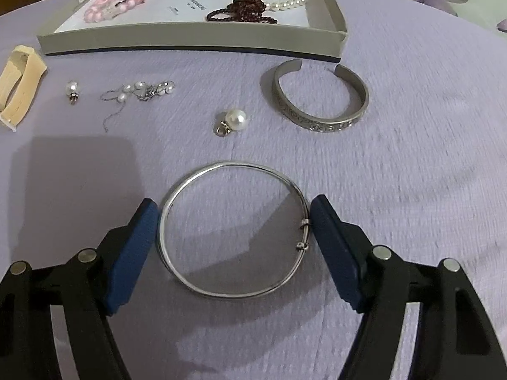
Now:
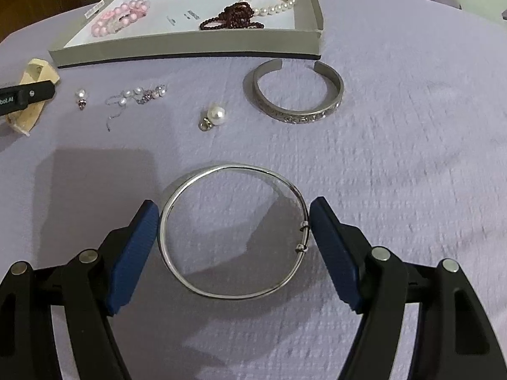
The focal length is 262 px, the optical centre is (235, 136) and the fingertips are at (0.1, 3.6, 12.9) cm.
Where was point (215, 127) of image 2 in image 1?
[233, 132]
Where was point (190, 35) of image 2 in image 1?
[198, 26]
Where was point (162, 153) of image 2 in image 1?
[169, 155]
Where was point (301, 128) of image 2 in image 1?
[328, 139]
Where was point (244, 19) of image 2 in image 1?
[256, 13]
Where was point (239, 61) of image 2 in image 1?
[253, 58]
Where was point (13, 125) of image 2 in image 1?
out of view
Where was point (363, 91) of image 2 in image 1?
[384, 100]
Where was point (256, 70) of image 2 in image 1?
[276, 70]
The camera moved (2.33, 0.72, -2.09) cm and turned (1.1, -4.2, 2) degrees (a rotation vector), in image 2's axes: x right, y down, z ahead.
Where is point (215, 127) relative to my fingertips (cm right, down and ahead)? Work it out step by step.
Same point in image 1: (233, 132)
Lens distortion: small
Corrected for the turn = (233, 132) rotated by (-1.1, 4.2, -2) degrees = (252, 137)
Shift in x = 252 − 215 = 37 px
Pixels from centre = 252 − 235 = 17 px
Depth = (focal length × move right − pixels from centre × move ahead) ÷ shift = (262 × 2.33 − 17 × (-2.09)) ÷ 37 = (610.46 − (-35.53)) ÷ 37 = 645.99 ÷ 37 = 17.5 cm
Right of the camera = (x − centre x) × depth ÷ focal length = (215 − 235) × 17.5 ÷ 262 = -1.3 cm
Down from the camera = (y − centre y) × depth ÷ focal length = (127 − 136) × 17.5 ÷ 262 = -0.6 cm
Offset = (right, down, depth) − fingertips = (-1.3, -0.6, 17.5) − (0.1, 3.6, 12.9) = (-1.4, -4.2, 4.6) cm
Between the fingers? no
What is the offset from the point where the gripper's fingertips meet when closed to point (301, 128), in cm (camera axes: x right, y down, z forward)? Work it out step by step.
Same point in image 1: (328, 139)
Lens distortion: small
Corrected for the turn = (328, 139) rotated by (-1.1, 4.2, -2) degrees = (350, 141)
Shift in x = 350 − 301 = 49 px
Pixels from centre = 350 − 235 = 115 px
Depth = (focal length × move right − pixels from centre × move ahead) ÷ shift = (262 × 2.33 − 115 × (-2.09)) ÷ 49 = (610.46 − (-240.35)) ÷ 49 = 850.81 ÷ 49 = 17.4 cm
Right of the camera = (x − centre x) × depth ÷ focal length = (301 − 235) × 17.4 ÷ 262 = 4.4 cm
Down from the camera = (y − centre y) × depth ÷ focal length = (128 − 136) × 17.4 ÷ 262 = -0.5 cm
Offset = (right, down, depth) − fingertips = (4.4, -0.5, 17.4) − (0.1, 3.6, 12.9) = (4.3, -4.1, 4.5) cm
Between the fingers? no
